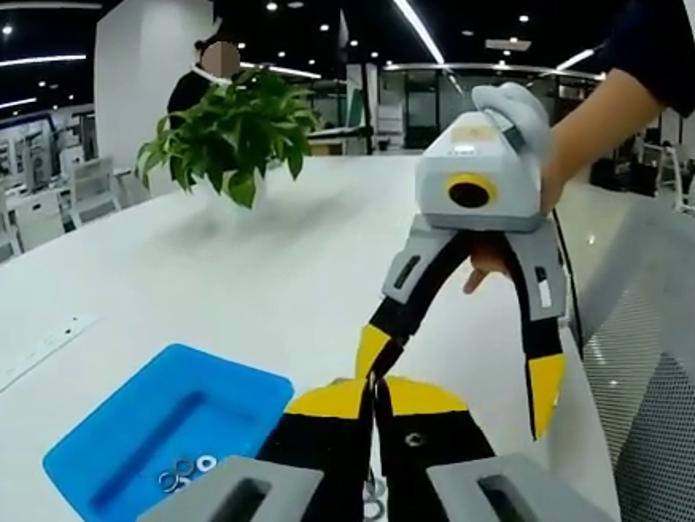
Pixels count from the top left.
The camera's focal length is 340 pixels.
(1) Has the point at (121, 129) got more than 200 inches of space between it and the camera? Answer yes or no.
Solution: no
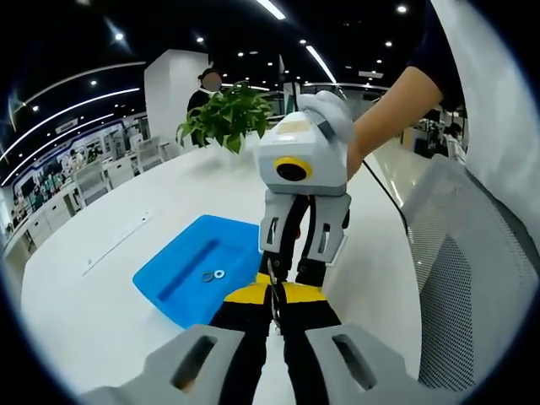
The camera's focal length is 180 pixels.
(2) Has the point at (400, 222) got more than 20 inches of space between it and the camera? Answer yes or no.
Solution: no
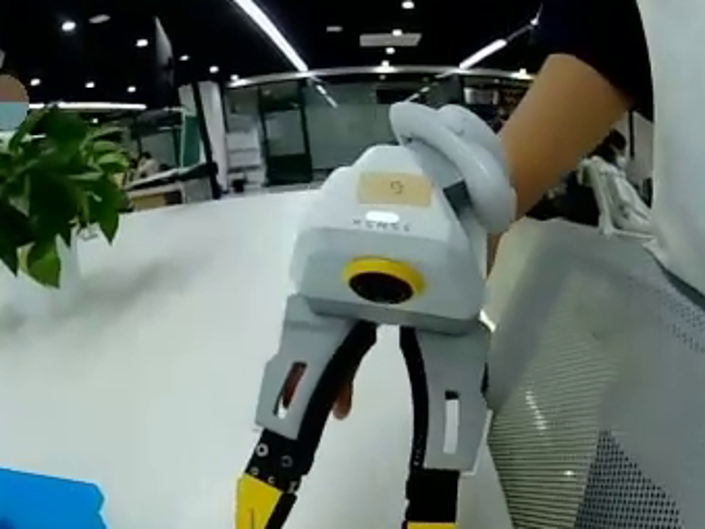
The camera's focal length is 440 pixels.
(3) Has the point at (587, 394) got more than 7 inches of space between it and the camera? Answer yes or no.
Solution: yes
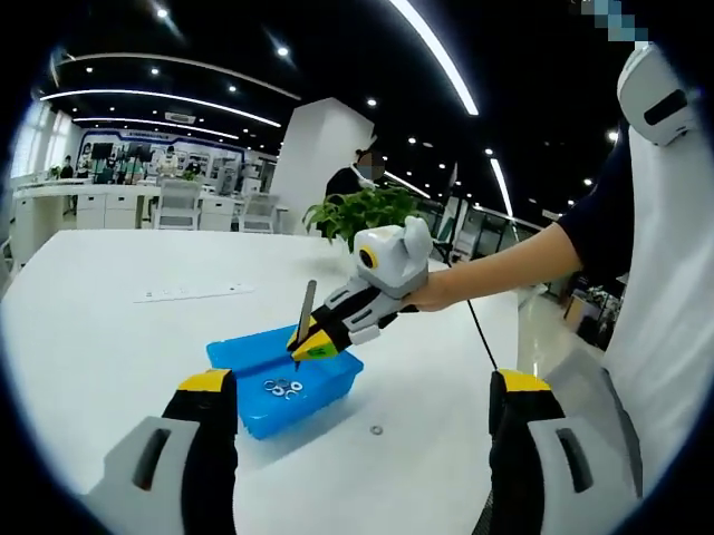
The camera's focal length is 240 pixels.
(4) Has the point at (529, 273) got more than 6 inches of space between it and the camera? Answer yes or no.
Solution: yes
